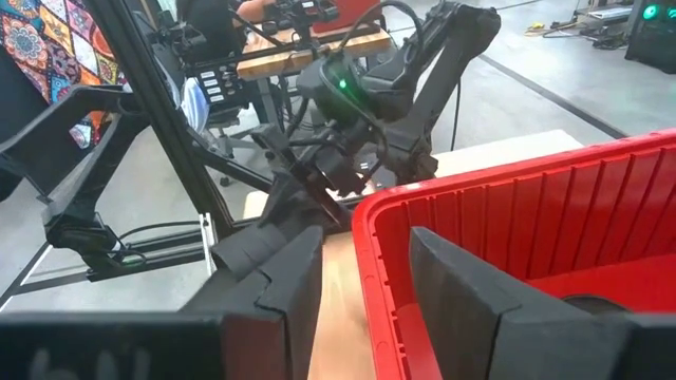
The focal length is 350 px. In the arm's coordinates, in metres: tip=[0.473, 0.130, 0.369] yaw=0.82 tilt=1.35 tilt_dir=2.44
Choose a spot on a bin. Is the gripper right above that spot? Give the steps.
Bin: pixel (564, 215)
Spot straight below the gripper: below the picture
Offset right in the picture: about 0.222 m
Offset up in the picture: about 0.250 m
Picture right, in the arm's axes = (cos(yaw), sin(yaw)) = (cos(0.82), sin(0.82)) = (0.682, 0.731)
Picture up, in the arm's axes = (-sin(yaw), cos(yaw)) = (-0.731, 0.682)
Move = offset right * picture right + offset up * picture up = 0.222 * (0.682, 0.731) + 0.250 * (-0.731, 0.682) = (-0.031, 0.333) m
New position = tip + move = (0.473, 0.130) + (-0.031, 0.333) = (0.442, 0.463) m
Length of the move = sqrt((-0.031)^2 + 0.333^2) = 0.334 m
Lined up (within 0.02 m)? 0.334 >= 0.02, so no
